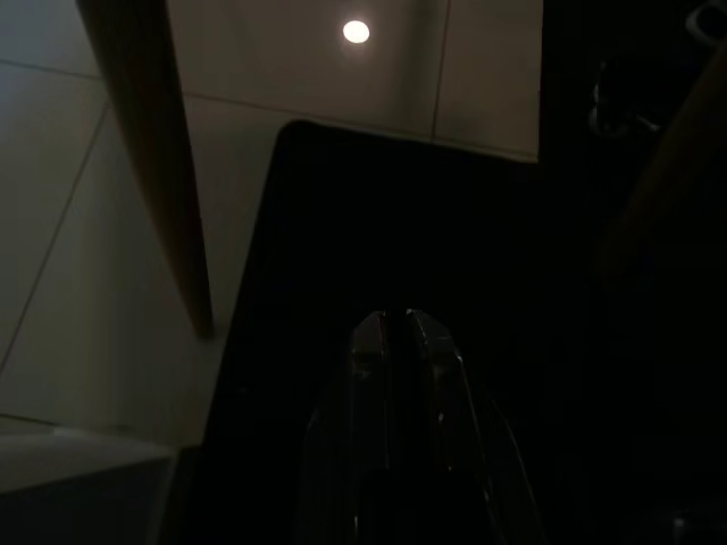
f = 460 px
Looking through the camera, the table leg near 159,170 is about 37cm away.
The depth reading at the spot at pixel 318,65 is 87cm.
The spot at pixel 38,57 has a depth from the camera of 82cm.
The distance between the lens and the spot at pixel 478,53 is 89cm.
